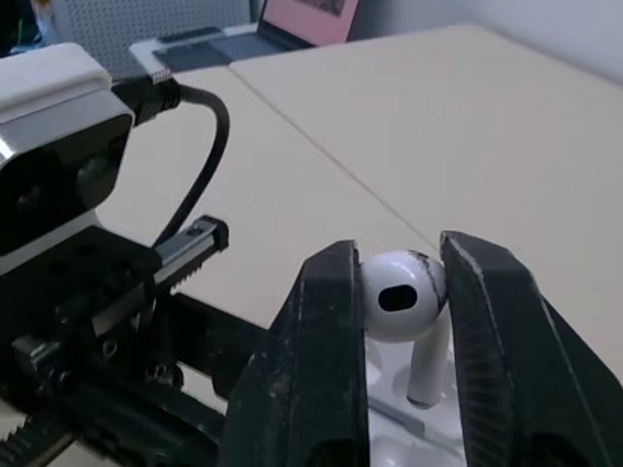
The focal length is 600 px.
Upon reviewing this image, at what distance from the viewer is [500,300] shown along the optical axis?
7.3cm

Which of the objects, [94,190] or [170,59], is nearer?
[94,190]

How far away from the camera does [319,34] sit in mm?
1055

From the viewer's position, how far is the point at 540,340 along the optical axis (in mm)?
68

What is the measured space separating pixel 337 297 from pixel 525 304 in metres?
0.023

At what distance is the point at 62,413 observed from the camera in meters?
0.156

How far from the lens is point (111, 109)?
0.154 m

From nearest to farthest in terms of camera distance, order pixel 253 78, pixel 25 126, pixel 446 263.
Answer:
pixel 446 263
pixel 25 126
pixel 253 78

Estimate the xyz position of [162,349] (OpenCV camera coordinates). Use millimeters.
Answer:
(-47, 37, 193)

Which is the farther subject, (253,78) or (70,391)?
(253,78)

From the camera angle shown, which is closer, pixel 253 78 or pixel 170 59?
pixel 253 78

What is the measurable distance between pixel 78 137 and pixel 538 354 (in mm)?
123

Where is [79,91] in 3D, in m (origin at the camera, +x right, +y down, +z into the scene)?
(-0.059, -0.036, 0.153)

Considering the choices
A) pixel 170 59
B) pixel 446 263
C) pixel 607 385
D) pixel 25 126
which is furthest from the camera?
pixel 170 59

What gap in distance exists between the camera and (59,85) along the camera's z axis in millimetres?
149

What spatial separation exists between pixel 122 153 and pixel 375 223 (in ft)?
0.902

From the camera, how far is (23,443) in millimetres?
149

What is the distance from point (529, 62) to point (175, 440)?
2.287ft

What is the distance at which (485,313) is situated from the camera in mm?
73

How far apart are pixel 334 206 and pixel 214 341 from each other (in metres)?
0.268

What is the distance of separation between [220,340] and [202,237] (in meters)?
0.035

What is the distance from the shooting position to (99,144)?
15.8 cm

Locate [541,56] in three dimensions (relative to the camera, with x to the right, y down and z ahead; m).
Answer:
(0.296, -0.227, 0.729)
